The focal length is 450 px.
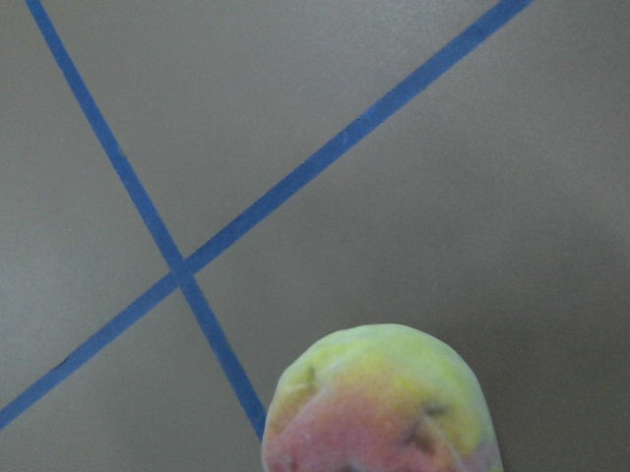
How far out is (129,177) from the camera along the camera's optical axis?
0.260m

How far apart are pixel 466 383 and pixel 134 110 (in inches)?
8.98

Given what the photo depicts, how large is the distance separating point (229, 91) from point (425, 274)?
0.140m

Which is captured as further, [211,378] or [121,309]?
[121,309]

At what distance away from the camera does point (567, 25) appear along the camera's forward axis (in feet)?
0.619

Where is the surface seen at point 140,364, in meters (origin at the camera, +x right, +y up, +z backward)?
(-0.094, -0.070, -0.243)

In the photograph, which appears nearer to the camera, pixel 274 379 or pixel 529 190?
pixel 529 190

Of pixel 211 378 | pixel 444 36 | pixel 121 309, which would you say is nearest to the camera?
pixel 444 36

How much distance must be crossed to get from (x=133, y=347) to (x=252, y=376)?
7.4 centimetres

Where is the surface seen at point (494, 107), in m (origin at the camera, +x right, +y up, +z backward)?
(0.077, 0.054, -0.195)

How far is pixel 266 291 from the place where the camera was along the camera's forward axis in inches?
8.73

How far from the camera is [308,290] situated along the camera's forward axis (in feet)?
0.702

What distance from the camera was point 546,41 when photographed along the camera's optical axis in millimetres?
191

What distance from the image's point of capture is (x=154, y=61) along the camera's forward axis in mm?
264

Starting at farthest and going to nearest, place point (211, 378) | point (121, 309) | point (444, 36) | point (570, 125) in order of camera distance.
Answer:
point (121, 309), point (211, 378), point (444, 36), point (570, 125)

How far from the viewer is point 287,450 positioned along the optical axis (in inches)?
5.61

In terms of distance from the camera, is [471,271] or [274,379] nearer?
[471,271]

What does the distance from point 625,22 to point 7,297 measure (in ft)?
1.167

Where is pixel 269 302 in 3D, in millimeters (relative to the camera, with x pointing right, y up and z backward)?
(-22, -33, -220)

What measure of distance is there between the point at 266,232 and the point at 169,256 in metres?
0.058

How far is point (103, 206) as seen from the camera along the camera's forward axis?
264mm

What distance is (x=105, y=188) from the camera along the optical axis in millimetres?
265
